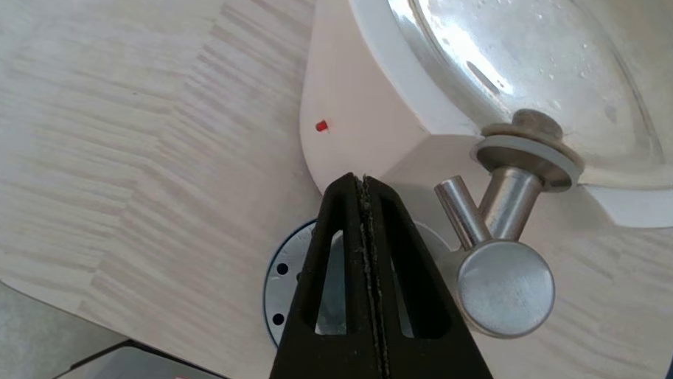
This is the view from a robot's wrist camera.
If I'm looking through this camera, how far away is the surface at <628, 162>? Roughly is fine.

0.16 m.

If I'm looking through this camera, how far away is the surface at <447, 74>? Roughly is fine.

0.16 m.

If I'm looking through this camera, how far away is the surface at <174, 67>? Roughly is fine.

0.39 m.

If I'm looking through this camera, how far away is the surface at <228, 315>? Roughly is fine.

0.36 m.

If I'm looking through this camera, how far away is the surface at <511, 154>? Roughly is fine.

0.15 m.

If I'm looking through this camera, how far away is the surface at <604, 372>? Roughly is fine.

0.40 m.

